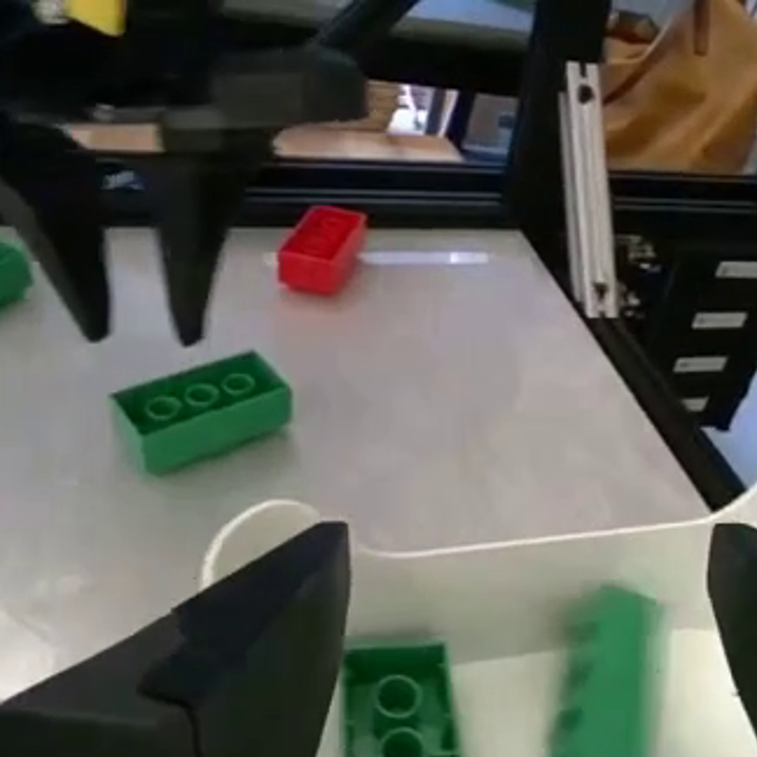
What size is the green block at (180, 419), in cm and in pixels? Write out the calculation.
Real size: about 6.9 cm
Opposite edges: (123, 439), (287, 384)
Size in the image = sqrt((287 - 123)^2 + (439 - 384)^2) = 173 px
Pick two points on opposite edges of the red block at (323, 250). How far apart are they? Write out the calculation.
Real size: about 4.1 cm
Opposite edges: (286, 241), (356, 259)
Size in the image = sqrt((356 - 286)^2 + (259 - 241)^2) = 72 px
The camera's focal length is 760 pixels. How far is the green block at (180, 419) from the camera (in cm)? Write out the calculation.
Depth = focal length * real size / size in the image = 760 * 6.9 / 173 = 30.3 cm
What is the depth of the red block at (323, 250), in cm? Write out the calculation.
Depth = focal length * real size / size in the image = 760 * 4.1 / 72 = 43.3 cm
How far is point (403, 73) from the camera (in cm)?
82.2
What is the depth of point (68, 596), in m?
0.25
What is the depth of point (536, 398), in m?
0.38
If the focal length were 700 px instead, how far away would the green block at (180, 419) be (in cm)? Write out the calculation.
Depth = focal length * real size / size in the image = 700 * 6.9 / 173 = 27.9 cm
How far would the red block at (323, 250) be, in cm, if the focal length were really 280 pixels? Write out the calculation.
Depth = focal length * real size / size in the image = 280 * 4.1 / 72 = 15.9 cm
